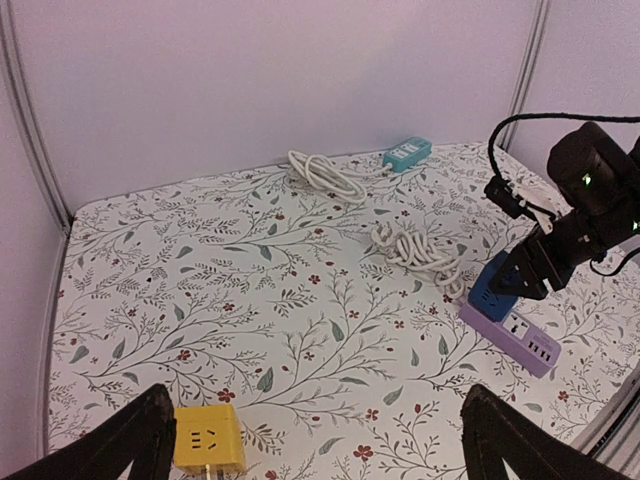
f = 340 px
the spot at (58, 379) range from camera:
321 mm
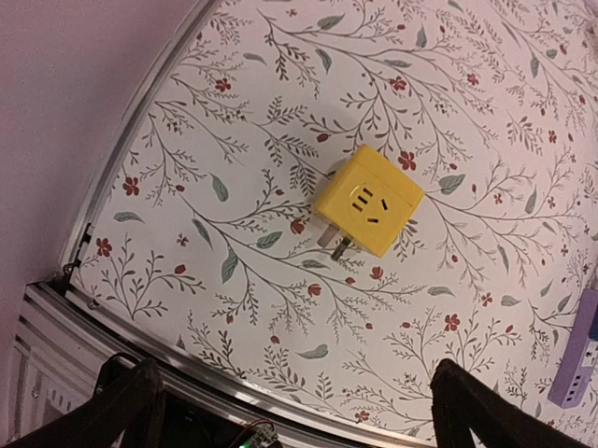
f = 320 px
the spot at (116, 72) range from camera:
239 mm
